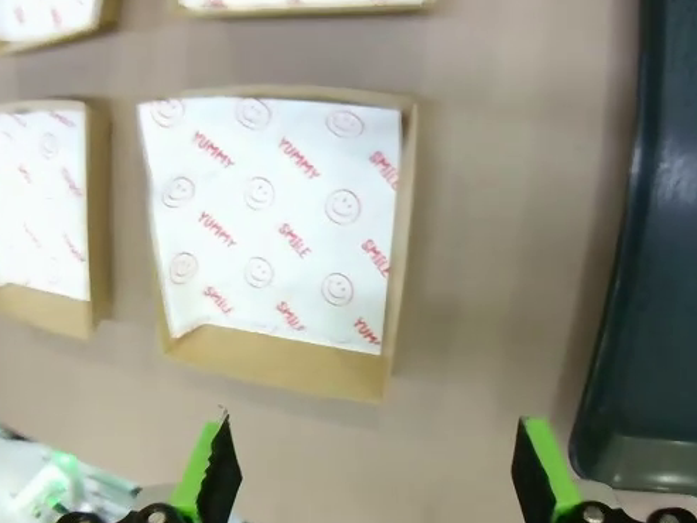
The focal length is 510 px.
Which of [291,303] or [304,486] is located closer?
[291,303]

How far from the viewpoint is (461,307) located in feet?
0.82

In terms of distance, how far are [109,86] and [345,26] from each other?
0.15 meters

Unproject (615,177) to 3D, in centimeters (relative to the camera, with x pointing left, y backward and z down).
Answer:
(-12.4, -21.4, -4.1)

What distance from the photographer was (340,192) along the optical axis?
9.99 inches

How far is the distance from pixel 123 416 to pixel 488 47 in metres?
0.33

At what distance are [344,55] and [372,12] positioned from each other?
0.03 metres

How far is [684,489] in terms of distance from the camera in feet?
0.70

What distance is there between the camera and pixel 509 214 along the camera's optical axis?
0.23 m

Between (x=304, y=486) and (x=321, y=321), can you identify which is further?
(x=304, y=486)

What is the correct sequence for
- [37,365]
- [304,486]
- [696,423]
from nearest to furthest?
[696,423] → [304,486] → [37,365]

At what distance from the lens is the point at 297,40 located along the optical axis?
24.0 centimetres

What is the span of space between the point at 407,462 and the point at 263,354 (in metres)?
0.10

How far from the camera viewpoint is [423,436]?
275mm

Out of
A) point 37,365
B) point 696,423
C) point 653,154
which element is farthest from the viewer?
point 37,365

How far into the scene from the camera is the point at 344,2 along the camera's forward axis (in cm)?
22.5

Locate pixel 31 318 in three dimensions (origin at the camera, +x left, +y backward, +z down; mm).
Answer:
(217, -304, 36)

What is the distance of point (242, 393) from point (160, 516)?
0.21 meters

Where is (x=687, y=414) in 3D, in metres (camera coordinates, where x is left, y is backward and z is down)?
(-0.182, -0.224, 0.080)

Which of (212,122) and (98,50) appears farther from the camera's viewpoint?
(98,50)

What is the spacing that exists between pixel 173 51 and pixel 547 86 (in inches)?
7.76

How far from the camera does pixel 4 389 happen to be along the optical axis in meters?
0.38

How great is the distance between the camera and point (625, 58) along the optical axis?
7.86 inches
